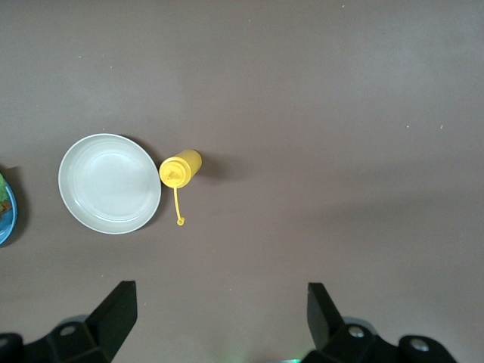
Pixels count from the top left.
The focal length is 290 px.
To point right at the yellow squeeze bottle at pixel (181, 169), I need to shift 7.6 centimeters to the left and 4.8 centimeters up.
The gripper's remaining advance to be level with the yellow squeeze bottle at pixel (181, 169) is 26.3 centimeters.
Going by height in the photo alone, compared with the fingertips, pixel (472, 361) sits lower.
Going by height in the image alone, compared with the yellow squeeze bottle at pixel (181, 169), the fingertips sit lower.
